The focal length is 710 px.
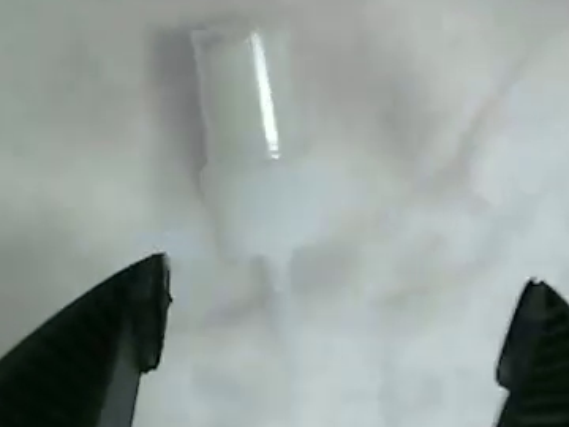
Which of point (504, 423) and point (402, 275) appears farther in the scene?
point (402, 275)

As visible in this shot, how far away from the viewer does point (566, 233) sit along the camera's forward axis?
148mm

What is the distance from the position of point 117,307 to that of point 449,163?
0.234ft

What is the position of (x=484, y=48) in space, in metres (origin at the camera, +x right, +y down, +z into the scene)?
(0.038, -0.032, 0.140)

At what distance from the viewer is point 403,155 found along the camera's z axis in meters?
0.14

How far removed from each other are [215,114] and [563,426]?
0.274ft

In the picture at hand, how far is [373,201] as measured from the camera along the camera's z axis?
0.15m

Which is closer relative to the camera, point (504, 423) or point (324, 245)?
point (504, 423)

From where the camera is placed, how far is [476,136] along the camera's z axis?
5.66 inches

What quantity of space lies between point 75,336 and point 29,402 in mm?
17

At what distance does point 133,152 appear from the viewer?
14.5cm

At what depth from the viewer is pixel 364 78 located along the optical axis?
0.14 meters

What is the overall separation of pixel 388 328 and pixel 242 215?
3.9cm

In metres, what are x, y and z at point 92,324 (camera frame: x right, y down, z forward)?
(-0.031, 0.018, 0.114)

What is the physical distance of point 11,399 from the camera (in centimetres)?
9.5

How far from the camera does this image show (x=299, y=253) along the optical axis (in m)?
0.15

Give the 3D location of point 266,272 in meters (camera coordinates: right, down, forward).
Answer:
(-0.004, 0.013, 0.151)

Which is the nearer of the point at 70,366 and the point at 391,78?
the point at 70,366

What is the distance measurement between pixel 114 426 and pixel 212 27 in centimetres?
7.7

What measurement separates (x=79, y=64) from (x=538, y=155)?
0.305 feet

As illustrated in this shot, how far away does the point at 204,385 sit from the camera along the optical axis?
15.7cm
